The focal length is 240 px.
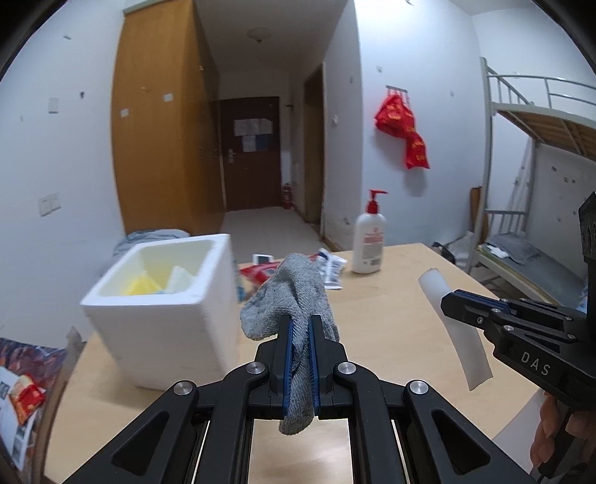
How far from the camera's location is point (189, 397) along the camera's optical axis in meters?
0.06

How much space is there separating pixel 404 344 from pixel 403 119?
1.61 m

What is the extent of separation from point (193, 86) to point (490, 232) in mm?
2929

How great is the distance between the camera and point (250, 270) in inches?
17.79

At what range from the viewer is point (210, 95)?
8.289ft

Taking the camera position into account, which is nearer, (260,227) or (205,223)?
(205,223)

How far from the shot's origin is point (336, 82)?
5.790 ft

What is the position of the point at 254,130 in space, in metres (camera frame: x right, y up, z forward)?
(-0.747, 1.935, 3.696)

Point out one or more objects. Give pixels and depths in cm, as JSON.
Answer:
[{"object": "grey sock", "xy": [294, 290], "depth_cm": 13.9}, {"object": "white foam box", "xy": [164, 301], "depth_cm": 19.3}]

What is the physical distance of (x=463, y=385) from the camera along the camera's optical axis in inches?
9.05

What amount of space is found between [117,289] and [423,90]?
7.307 ft

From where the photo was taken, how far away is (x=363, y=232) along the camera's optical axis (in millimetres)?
505

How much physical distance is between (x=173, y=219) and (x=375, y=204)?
1.52 meters

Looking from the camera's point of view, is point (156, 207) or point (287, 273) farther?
point (156, 207)

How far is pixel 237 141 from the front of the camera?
12.157 ft

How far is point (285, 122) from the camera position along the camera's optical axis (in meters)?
3.75

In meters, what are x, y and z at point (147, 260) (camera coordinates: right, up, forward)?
(-0.248, -0.025, 0.329)

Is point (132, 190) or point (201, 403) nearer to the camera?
point (201, 403)
